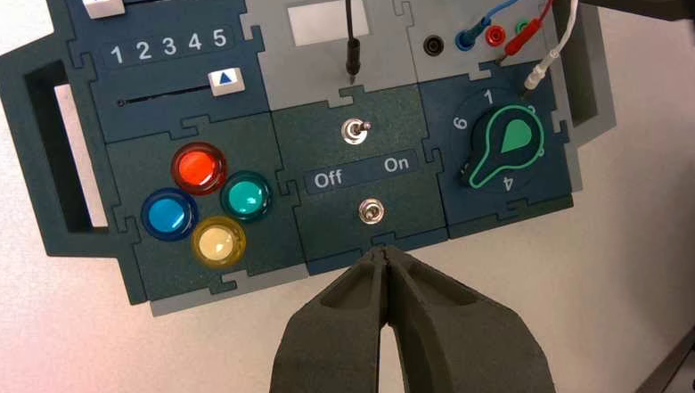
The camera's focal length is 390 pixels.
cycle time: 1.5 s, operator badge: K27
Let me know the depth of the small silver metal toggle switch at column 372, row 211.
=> 25.8 centimeters
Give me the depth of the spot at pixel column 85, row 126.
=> 23.2 centimeters
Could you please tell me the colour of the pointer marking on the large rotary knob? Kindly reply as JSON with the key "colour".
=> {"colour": "green"}
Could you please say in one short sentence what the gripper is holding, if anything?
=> The gripper isn't holding anything.
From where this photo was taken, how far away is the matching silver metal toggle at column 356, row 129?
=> 25.4 centimeters
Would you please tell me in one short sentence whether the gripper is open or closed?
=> The gripper is closed, with its fingertips together.
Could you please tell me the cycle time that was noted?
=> 1.5 s
